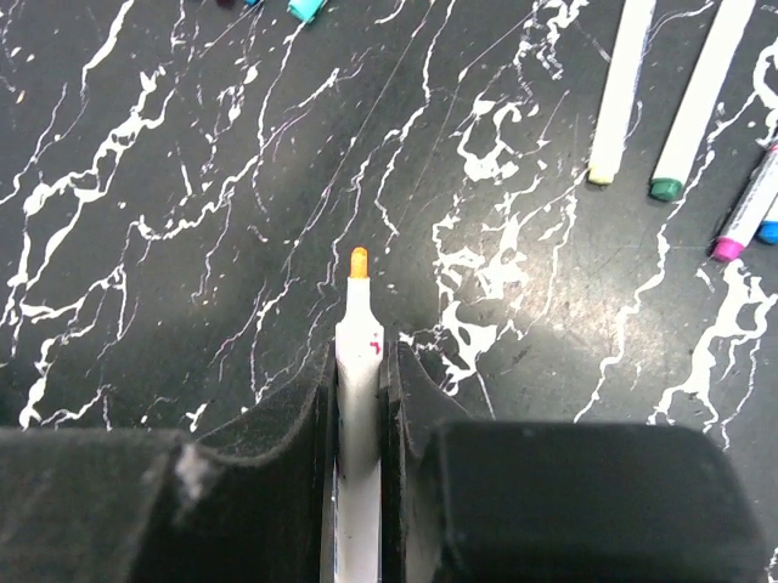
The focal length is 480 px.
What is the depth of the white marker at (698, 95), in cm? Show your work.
True span ≈ 1.2 cm
Edge pixels: (686, 91), (714, 102)
Span in the image = √((714 - 686)² + (102 - 91)²) = 30 px
Distance from the camera = focal length · true span / span in the image = 480 · 1.2 / 30 = 19.2 cm
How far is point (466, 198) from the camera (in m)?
0.231
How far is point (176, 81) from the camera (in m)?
0.262
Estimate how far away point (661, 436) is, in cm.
3.5
